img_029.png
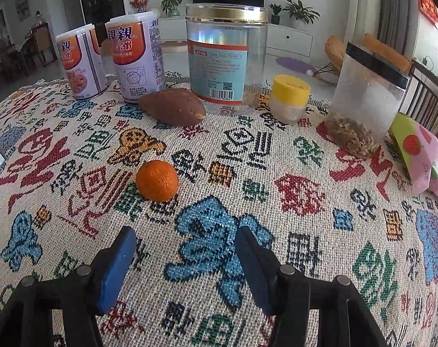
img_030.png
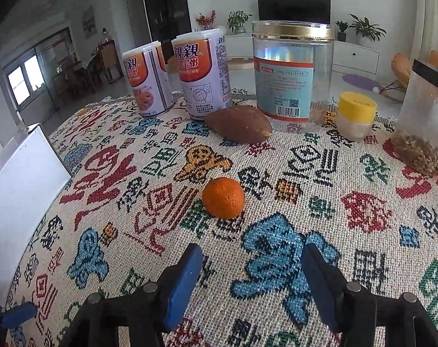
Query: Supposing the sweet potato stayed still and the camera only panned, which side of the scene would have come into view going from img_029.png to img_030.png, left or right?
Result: Left.
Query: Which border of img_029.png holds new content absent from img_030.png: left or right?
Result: Right.
